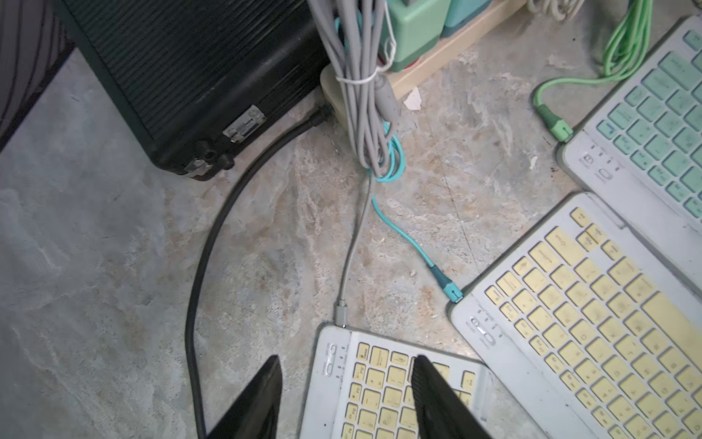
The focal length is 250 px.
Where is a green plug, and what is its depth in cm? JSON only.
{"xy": [557, 125], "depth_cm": 19.8}
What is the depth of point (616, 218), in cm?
19.5
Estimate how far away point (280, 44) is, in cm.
16.9
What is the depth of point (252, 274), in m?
0.232
